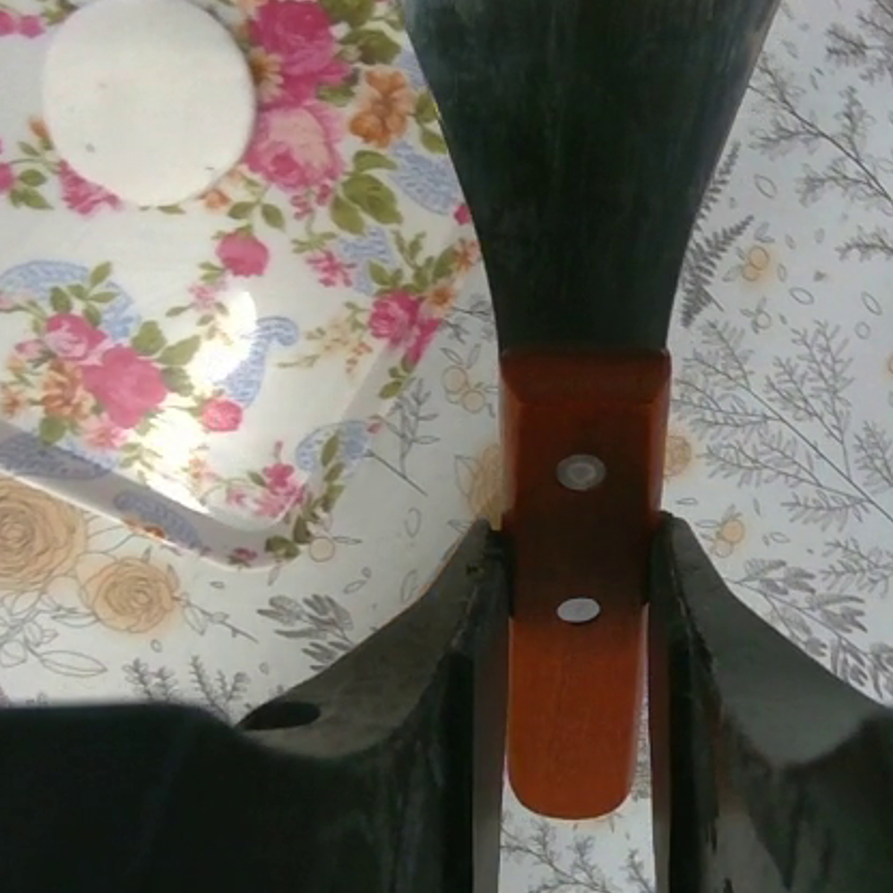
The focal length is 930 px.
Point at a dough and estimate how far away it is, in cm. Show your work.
Location: (149, 80)
Opposite edges: (44, 97), (252, 97)
Span in pixels = 252 - 44 = 208 px
Real span: about 6.0 cm
Distance from the camera = focal length * real span / span in pixels = 930 * 6.0 / 208 = 26.8 cm
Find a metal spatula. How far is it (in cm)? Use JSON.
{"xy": [591, 3], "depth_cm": 9.3}
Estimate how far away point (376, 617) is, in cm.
34.3
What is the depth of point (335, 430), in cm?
32.1
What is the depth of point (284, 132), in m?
0.299
